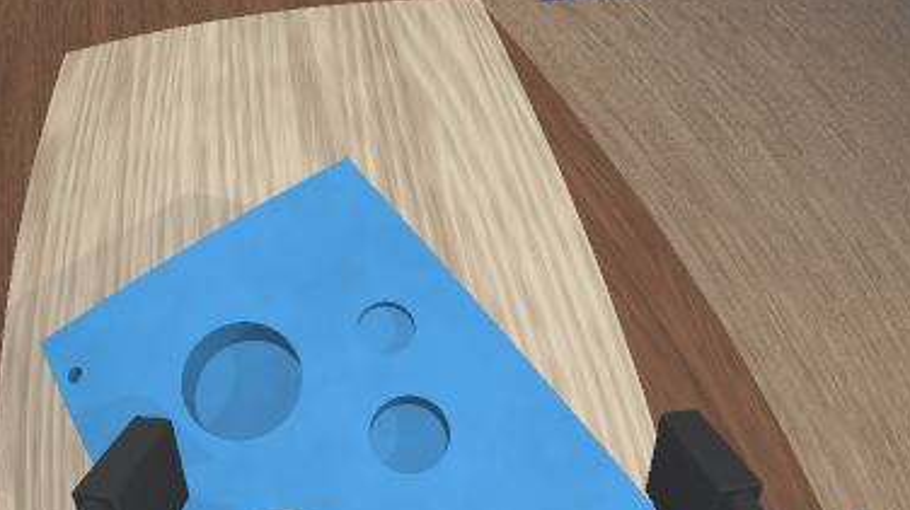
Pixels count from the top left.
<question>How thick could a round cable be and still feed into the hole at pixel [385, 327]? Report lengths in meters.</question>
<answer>0.02 metres</answer>
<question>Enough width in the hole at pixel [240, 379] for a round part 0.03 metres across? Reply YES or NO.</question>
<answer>YES</answer>
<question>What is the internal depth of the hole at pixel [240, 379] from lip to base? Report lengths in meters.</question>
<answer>0.02 metres</answer>
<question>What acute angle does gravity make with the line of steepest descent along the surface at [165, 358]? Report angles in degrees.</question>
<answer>90 degrees</answer>
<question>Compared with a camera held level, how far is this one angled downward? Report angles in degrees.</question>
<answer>58 degrees</answer>
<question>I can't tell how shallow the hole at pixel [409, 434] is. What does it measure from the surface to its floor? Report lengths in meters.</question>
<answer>0.01 metres</answer>
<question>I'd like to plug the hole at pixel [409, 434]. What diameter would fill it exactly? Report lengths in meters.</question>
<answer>0.03 metres</answer>
